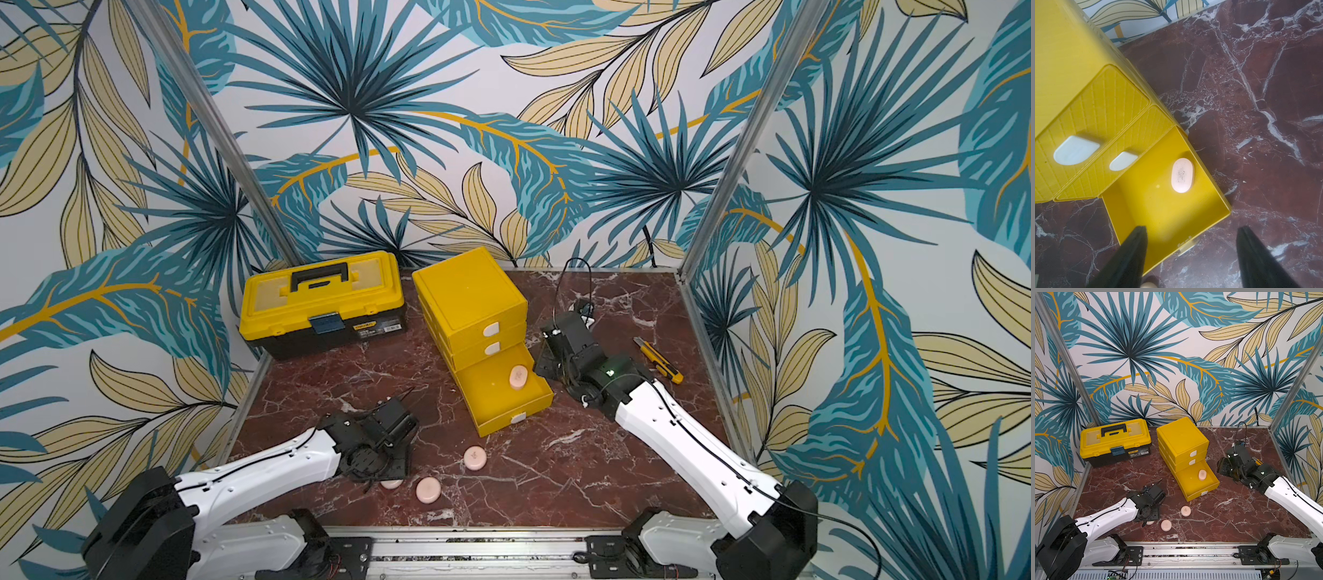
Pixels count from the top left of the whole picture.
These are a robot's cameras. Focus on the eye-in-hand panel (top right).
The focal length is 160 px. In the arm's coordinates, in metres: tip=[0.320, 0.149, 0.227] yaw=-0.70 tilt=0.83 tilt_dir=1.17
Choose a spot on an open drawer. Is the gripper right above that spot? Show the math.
Open drawer: pixel (1153, 206)
Spot straight below the gripper: (1223, 213)
Offset right in the image ≈ -0.147 m
Offset up in the image ≈ 0.004 m
Image right, in the arm's axes = (cos(yaw), sin(yaw)) = (cos(-0.70), sin(-0.70)) = (0.765, -0.644)
Image up, in the arm's axes = (-sin(yaw), cos(yaw)) = (0.644, 0.765)
Move = offset right × image right + offset up × image up = -0.147 × (0.765, -0.644) + 0.004 × (0.644, 0.765) = (-0.110, 0.098) m
New position = tip + move = (0.320, 0.149) + (-0.110, 0.098) = (0.210, 0.247) m
Distance to move = √((-0.110)² + 0.098²) = 0.147 m
Lined up (within 0.02 m)? 0.147 ≥ 0.02, so no
